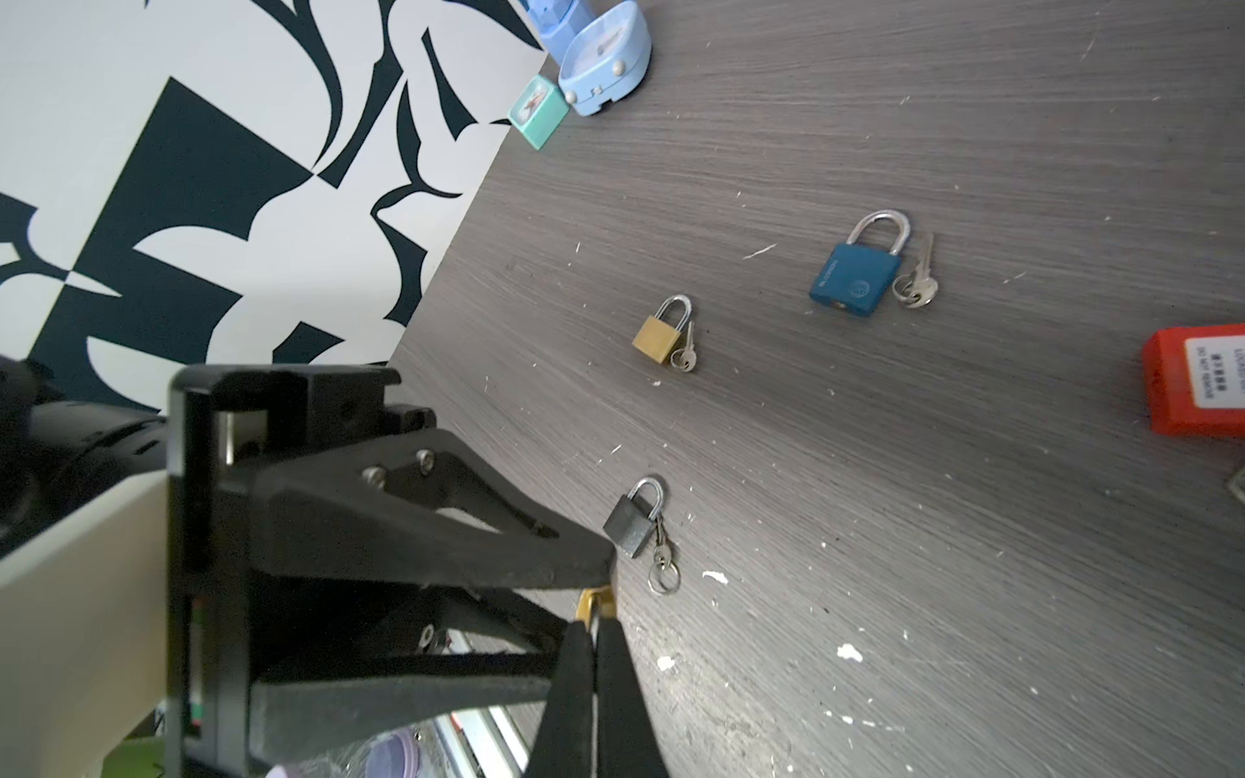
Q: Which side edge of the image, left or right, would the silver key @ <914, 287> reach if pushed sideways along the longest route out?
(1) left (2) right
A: 1
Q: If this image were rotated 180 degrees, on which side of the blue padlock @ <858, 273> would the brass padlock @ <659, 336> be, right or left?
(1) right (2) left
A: 1
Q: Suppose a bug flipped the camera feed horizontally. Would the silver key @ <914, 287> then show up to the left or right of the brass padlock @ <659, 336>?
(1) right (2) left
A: 2
